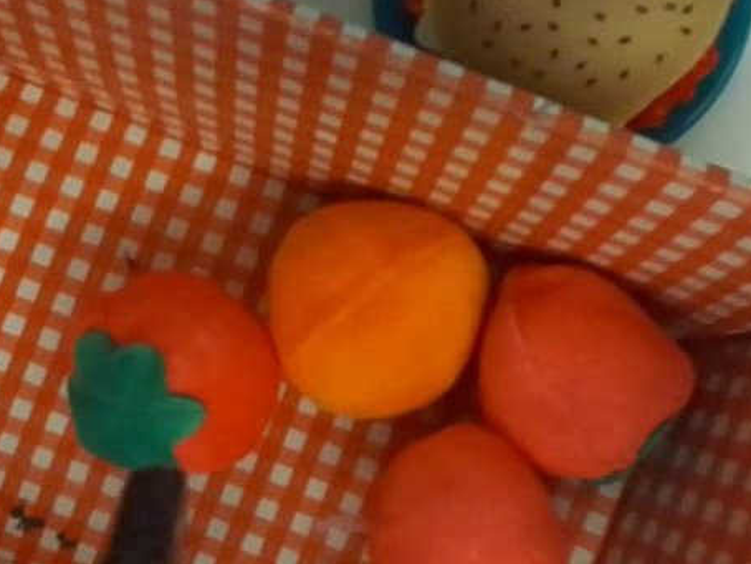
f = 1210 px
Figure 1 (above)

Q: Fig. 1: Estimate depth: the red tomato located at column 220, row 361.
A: about 29.5 cm
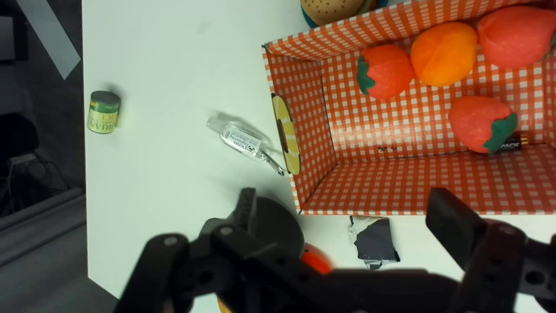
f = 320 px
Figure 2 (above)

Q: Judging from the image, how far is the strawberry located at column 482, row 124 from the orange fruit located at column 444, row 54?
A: about 7.2 cm
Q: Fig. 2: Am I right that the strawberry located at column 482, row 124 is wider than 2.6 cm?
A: yep
